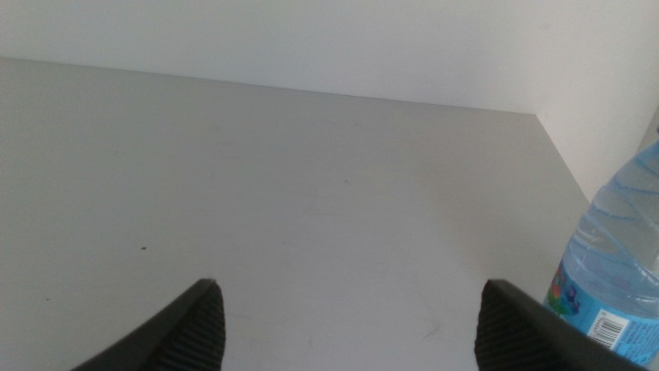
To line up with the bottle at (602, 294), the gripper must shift right.
